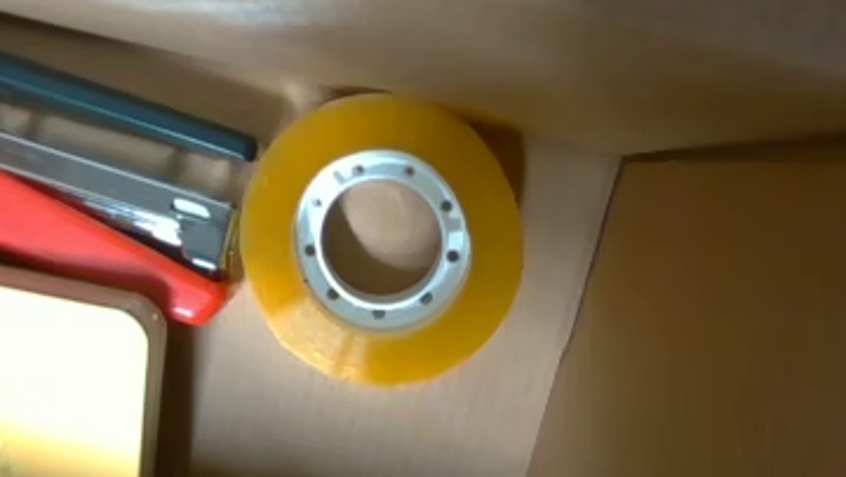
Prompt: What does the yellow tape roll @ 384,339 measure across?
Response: 5.3 cm

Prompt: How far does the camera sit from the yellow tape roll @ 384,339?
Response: 15.3 cm

